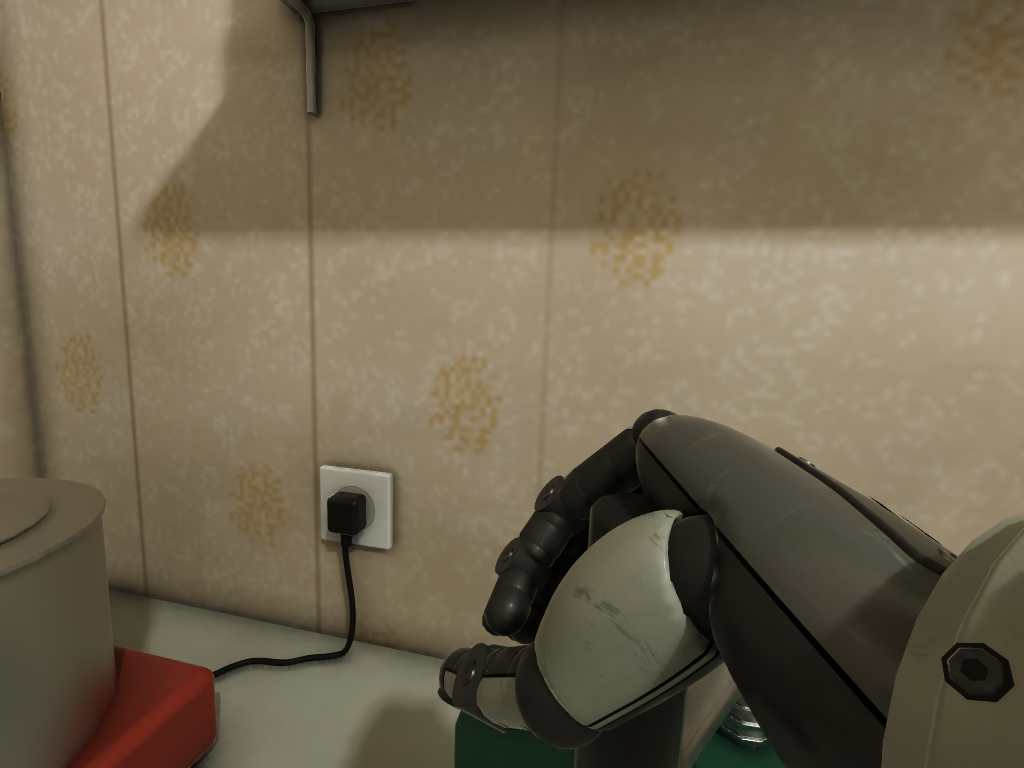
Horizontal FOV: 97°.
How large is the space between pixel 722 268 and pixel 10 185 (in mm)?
815

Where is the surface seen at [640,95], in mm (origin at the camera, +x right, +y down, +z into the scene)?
(109, -245, 387)

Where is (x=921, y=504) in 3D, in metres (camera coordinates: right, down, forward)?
(0.339, 0.100, 0.379)

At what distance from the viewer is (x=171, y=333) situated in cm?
52.7

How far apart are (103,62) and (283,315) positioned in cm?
34.5

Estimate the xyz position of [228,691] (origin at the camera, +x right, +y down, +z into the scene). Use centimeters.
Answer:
(-27.5, 29.8, 44.3)

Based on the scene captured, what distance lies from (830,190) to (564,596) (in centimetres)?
42.2

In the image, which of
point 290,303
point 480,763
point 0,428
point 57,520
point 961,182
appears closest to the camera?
point 480,763

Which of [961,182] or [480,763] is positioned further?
[961,182]

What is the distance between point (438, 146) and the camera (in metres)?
0.43

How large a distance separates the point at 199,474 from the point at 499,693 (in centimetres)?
58.3

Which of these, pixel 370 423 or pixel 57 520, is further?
pixel 370 423

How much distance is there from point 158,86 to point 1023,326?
82.9 centimetres

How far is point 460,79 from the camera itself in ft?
1.37

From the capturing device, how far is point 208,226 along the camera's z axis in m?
0.50

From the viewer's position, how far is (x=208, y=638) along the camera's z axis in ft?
1.68

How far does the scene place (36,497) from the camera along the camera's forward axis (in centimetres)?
32.5

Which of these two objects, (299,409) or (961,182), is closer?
(961,182)

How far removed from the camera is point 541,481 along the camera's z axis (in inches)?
17.71

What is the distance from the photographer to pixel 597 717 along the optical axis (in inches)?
3.00

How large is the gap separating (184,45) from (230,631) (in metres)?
0.64

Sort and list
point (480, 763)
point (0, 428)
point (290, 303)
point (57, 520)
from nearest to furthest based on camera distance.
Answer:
point (480, 763) < point (57, 520) < point (290, 303) < point (0, 428)

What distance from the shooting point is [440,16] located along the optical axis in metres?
0.42
